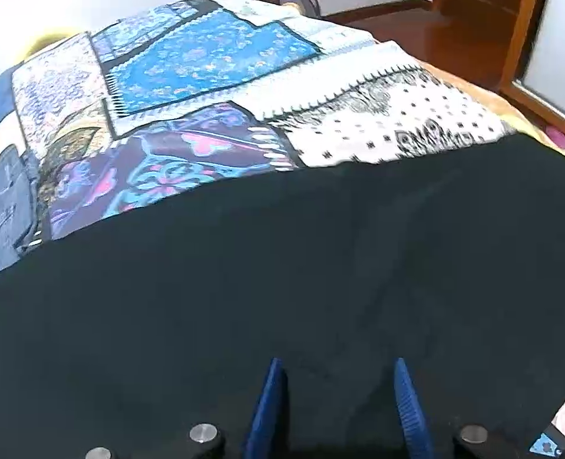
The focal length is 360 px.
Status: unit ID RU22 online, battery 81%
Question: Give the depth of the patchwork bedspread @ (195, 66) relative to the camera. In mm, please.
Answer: 432 mm.

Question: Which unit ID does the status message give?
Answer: The status message gives the unit ID as RU22.

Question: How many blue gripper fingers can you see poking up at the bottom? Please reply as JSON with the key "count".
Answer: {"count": 2}

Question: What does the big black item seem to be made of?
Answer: Fabric

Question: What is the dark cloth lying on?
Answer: The dark cloth is lying on a patterned patchwork bedspread.

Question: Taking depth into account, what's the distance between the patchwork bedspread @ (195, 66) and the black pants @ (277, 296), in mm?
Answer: 392 mm.

